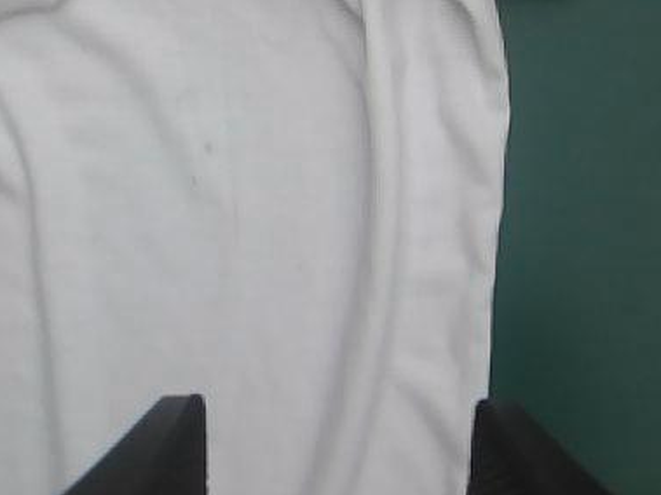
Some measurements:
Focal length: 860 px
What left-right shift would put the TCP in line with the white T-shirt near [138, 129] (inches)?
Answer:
3.2 in left
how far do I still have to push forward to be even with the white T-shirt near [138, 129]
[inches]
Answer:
9.6 in
